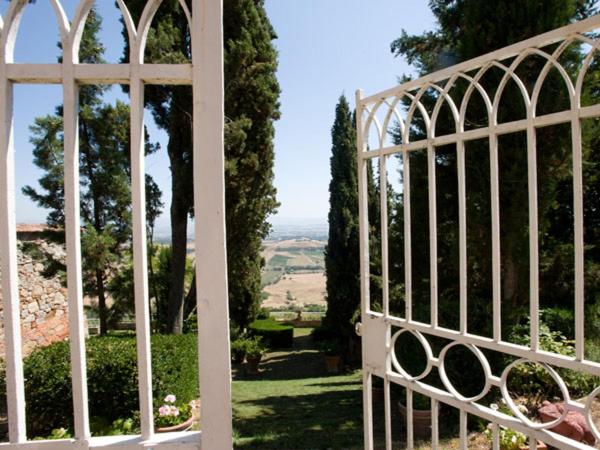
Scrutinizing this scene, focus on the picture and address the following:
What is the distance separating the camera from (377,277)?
9070mm

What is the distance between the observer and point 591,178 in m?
5.25

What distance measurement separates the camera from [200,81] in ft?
4.04

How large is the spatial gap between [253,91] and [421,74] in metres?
3.46

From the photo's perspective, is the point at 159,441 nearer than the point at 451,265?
Yes

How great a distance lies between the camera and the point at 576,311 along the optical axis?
1.25 metres

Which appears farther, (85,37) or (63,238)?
(63,238)

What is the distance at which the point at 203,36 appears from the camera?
124cm

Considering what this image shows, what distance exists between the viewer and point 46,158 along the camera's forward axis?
6293 mm

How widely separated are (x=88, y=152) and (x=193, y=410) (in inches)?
185

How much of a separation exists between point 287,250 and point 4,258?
177 feet

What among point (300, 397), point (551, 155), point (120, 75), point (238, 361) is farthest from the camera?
point (238, 361)

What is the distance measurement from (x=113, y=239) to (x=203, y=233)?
22.4ft

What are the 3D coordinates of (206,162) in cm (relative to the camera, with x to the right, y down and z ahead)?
(-29, -20, 123)

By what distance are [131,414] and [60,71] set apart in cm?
466

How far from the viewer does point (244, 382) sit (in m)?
8.72

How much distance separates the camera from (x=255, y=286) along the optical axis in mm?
11547

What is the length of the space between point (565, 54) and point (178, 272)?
768cm

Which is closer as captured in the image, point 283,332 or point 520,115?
point 520,115

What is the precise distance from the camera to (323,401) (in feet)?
22.4

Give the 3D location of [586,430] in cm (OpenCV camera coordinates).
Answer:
(232, 167, 319)

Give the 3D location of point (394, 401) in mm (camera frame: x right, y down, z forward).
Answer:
(1438, 2686, 5984)

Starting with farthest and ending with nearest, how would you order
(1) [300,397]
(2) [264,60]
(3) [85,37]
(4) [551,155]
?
1. (2) [264,60]
2. (1) [300,397]
3. (3) [85,37]
4. (4) [551,155]
